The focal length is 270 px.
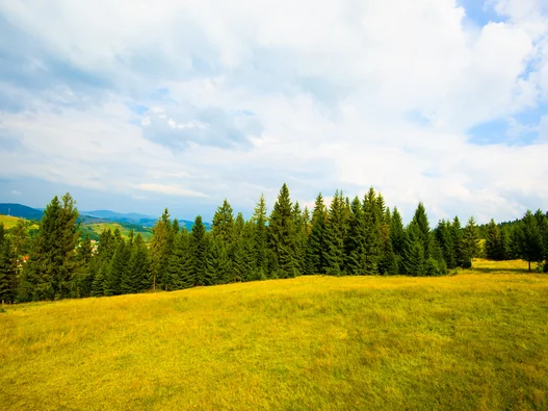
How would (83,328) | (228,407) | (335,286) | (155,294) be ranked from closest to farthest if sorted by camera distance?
(228,407) < (83,328) < (335,286) < (155,294)

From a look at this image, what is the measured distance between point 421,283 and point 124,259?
54813mm

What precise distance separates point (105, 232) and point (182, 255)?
120 feet

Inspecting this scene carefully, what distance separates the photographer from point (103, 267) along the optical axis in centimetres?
5821

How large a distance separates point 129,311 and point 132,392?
499 inches

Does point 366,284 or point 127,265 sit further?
point 127,265

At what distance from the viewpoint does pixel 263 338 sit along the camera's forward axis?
14.0 meters

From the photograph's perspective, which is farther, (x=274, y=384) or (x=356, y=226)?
(x=356, y=226)

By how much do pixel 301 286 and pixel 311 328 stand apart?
1190 cm

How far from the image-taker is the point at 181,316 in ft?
61.9

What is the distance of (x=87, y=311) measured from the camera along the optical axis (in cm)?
2109

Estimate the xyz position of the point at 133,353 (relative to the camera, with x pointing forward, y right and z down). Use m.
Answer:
(12.84, -6.54, 6.95)

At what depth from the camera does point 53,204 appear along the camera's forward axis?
42024 millimetres

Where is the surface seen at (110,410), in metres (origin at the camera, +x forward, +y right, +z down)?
(8.34, -4.94, 6.24)

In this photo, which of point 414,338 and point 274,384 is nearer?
point 274,384

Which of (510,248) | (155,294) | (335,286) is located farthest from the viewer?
(510,248)

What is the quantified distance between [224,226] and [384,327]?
53424 mm

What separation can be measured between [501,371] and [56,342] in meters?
19.5

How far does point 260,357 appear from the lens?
11.9 meters

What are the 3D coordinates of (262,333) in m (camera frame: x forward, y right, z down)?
(14.80, -0.60, 7.03)

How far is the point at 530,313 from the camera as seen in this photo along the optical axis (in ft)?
43.0

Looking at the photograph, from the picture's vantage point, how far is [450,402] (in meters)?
7.72

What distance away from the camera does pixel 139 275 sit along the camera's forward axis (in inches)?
2196
